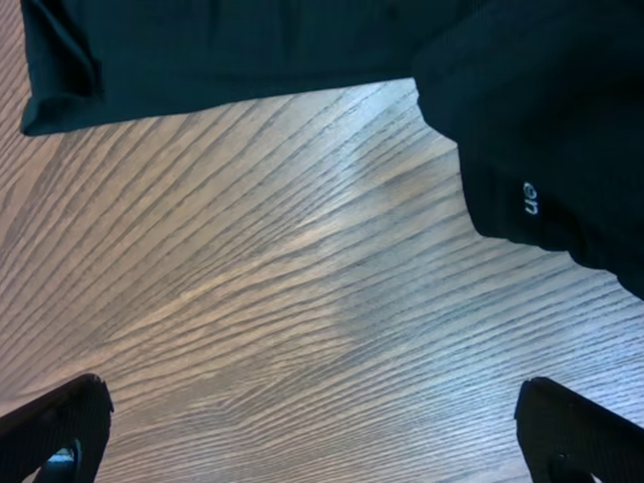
Relative to the gripper's current aim, how far over and up or down is the black garment at [582, 91]?
Right by 7.9 centimetres; up by 5.8 centimetres

Report the depth value at the black garment at [582, 91].
About 12.7 centimetres

